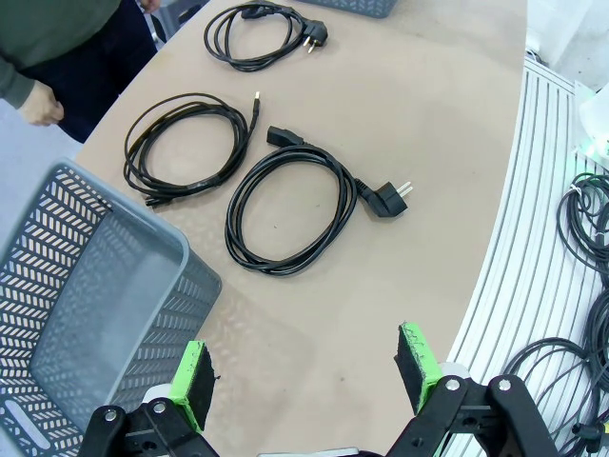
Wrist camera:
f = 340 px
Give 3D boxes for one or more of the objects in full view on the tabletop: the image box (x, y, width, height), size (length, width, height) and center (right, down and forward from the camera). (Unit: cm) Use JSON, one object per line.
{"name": "black power cable", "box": [225, 127, 187, 149], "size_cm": [18.6, 16.5, 3.0], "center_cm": [0.2, -1.6, 38.4]}
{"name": "black power cable", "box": [124, 92, 136, 115], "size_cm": [18.7, 18.1, 2.1], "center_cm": [-16.5, -11.4, 43.1]}

